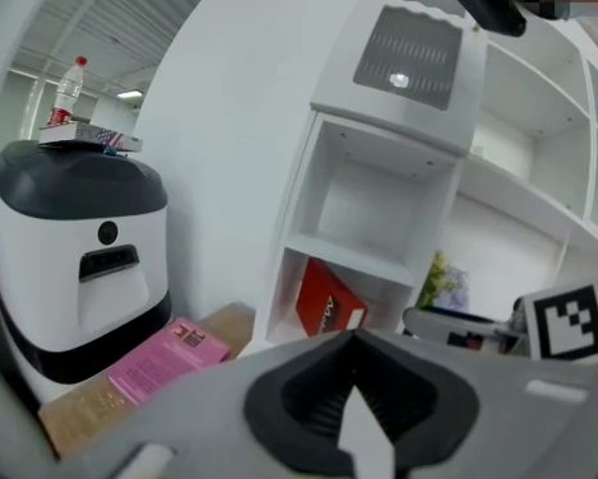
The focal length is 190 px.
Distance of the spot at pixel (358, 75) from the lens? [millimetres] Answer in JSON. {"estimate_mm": 271}
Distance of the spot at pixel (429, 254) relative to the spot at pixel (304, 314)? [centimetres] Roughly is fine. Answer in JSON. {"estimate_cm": 35}
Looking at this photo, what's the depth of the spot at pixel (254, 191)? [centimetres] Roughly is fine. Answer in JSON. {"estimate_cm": 64}
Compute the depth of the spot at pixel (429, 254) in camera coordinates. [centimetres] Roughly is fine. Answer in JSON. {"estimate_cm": 29}
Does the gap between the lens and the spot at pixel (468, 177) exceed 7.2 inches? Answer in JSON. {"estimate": true}
